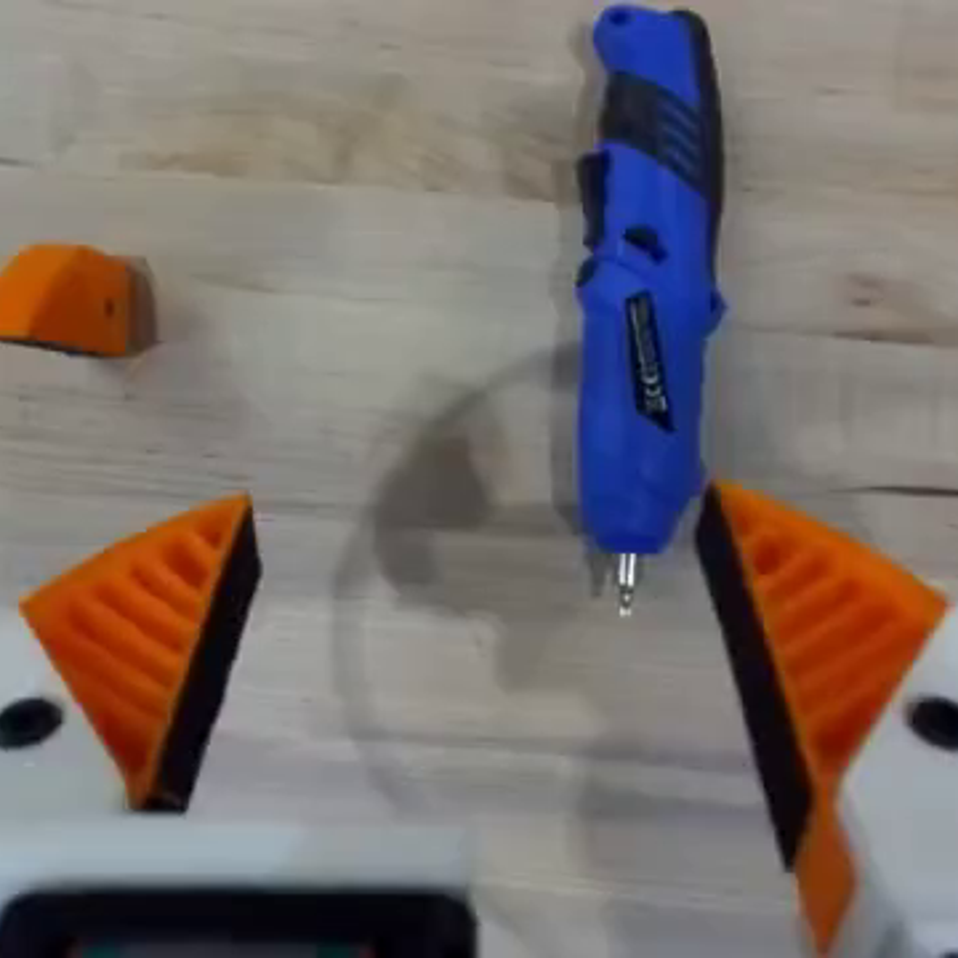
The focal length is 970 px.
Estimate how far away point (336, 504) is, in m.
0.41
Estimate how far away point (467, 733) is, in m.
0.41
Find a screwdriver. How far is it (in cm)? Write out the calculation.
Location: (653, 307)
Endpoints: (584, 311), (725, 309)
Apparent span = √((725 − 584)² + (311 − 309)²) = 141 px
Actual span ≈ 5.3 cm
Distance = focal length × actual span ÷ apparent span = 970 × 5.3 ÷ 141 = 36.5 cm
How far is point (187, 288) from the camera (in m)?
0.41
